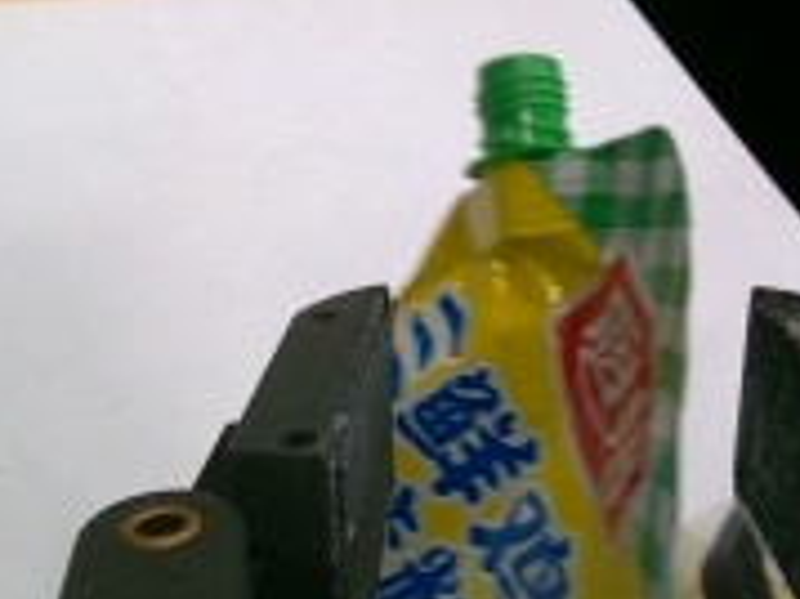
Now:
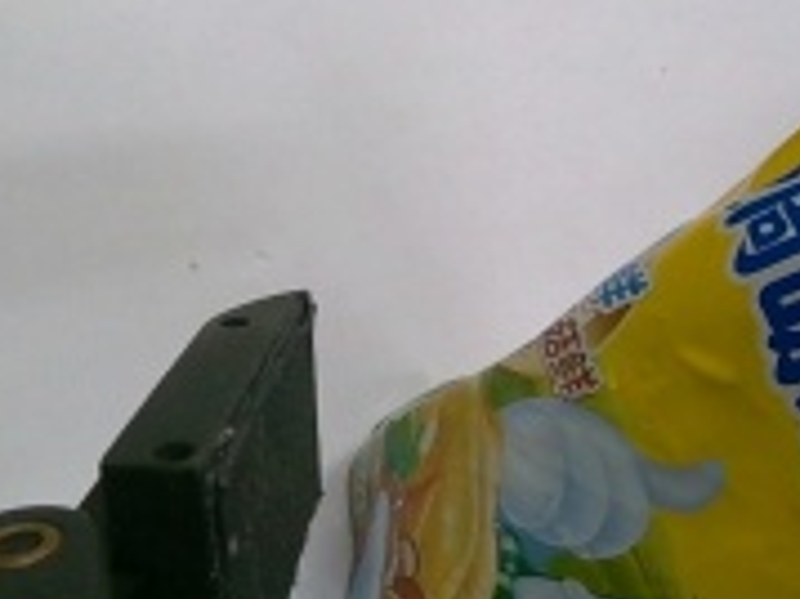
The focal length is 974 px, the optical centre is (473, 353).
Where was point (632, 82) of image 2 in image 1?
[367, 233]
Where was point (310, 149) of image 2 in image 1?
[40, 366]
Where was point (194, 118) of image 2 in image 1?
out of view
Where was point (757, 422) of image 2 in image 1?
hidden
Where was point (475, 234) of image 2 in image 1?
[212, 408]
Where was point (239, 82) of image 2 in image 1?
out of view
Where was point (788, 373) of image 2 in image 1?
hidden
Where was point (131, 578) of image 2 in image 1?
on the gripper
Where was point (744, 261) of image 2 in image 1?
hidden
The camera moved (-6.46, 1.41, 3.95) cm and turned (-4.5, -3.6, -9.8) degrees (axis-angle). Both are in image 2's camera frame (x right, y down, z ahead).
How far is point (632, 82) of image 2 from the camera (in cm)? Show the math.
Same point in image 1: (367, 233)
Lens distortion: small
Corrected for the turn = (367, 233) rotated by (4.5, 3.6, 9.8) degrees = (456, 144)
Disparity in x = 456 - 632 = -176 px
Pixels from centre = 456 - 473 = -17 px
Depth = (focal length * move right - pixels from centre * move ahead) / disparity = (974 * (-6.46) - (-17) * 3.95) / (-176) = (-6292.04 - (-67.15)) / (-176) = -6224.89 / (-176) = 35.4 cm
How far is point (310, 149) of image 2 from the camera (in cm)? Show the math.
Same point in image 1: (40, 366)
Lens distortion: small
Corrected for the turn = (40, 366) rotated by (4.5, 3.6, 9.8) degrees = (120, 223)
Disparity in x = 120 - 310 = -190 px
Pixels from centre = 120 - 473 = -353 px
Depth = (focal length * move right - pixels from centre * move ahead) / disparity = (974 * (-6.46) - (-353) * 3.95) / (-190) = (-6292.04 - (-1394.35)) / (-190) = -4897.69 / (-190) = 25.8 cm
